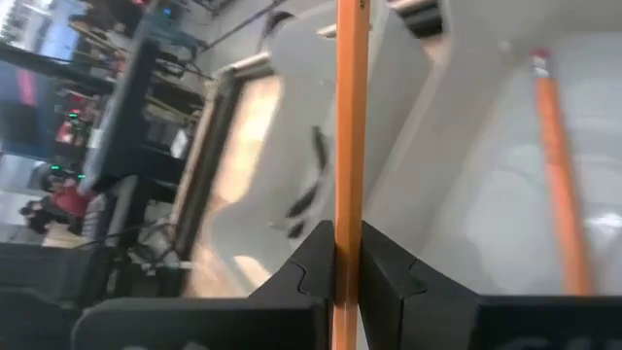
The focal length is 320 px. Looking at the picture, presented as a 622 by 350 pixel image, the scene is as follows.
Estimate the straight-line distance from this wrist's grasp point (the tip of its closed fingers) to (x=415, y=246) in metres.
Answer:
0.099

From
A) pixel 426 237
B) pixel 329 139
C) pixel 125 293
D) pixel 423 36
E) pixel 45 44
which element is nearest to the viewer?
pixel 426 237

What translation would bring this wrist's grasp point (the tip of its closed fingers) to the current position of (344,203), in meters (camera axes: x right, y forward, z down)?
(-0.001, -0.022, -0.011)

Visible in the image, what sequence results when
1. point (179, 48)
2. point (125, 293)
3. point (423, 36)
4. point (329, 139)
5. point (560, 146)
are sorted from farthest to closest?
point (179, 48), point (125, 293), point (329, 139), point (423, 36), point (560, 146)

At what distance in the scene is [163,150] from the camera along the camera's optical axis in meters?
0.909

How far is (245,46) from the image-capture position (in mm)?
3138

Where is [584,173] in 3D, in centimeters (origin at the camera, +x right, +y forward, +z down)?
(12.7, 14.5, -0.1)

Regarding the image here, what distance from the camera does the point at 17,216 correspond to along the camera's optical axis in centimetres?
299.9

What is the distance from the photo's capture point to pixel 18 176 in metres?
3.035

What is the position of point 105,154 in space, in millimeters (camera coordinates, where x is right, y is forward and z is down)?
(-525, 797, -58)

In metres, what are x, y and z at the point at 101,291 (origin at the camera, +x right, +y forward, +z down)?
(-0.299, 0.444, 0.163)

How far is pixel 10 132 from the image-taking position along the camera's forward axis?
35.22 inches

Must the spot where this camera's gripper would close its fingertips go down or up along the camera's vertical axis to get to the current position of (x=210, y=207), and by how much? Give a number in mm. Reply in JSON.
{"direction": "down", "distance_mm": 31}

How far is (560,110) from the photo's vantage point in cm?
15.9

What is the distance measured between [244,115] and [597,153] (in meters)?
0.428

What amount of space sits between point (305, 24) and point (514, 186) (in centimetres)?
19.1

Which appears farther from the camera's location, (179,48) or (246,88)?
(179,48)

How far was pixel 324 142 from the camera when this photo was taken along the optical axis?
0.292 metres

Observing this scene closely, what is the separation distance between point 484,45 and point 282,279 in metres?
0.155

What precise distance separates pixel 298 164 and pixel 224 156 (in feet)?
0.794

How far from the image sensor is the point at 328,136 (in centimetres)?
30.3

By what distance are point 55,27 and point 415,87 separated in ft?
14.650

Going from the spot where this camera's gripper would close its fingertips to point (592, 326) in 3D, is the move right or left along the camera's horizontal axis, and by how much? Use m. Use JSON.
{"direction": "right", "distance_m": 0.022}

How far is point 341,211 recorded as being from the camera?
0.088 metres

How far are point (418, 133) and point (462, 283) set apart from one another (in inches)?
3.43

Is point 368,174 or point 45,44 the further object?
point 45,44

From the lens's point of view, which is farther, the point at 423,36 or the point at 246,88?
the point at 246,88
